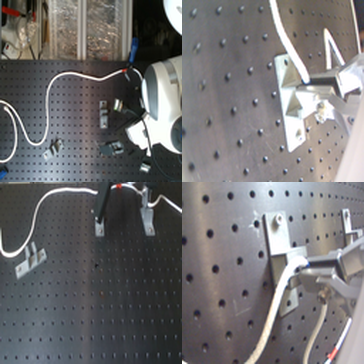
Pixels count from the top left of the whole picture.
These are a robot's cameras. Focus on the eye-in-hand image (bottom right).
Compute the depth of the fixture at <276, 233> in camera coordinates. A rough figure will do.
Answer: around 161 mm
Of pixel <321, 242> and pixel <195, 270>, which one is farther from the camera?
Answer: pixel <321, 242>
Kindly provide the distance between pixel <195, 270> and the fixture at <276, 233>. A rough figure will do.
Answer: around 89 mm
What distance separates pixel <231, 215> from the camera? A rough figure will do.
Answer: around 133 mm
